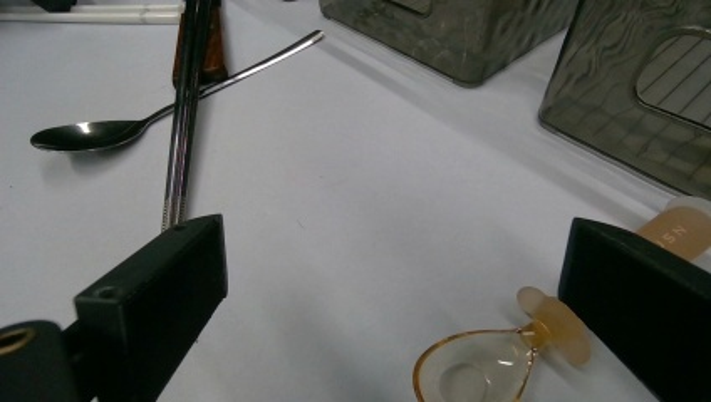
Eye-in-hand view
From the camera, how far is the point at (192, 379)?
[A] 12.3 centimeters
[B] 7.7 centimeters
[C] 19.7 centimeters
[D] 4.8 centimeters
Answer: A
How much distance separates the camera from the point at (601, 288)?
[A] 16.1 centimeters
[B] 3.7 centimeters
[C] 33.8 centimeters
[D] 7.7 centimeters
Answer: D
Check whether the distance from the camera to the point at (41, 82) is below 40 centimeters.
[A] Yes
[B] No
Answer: A
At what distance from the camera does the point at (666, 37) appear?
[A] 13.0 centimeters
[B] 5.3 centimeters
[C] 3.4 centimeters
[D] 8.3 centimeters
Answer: A
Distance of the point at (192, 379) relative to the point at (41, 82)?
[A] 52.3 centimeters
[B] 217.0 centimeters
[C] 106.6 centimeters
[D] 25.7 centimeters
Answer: D
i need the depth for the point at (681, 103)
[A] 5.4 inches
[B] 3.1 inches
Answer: A
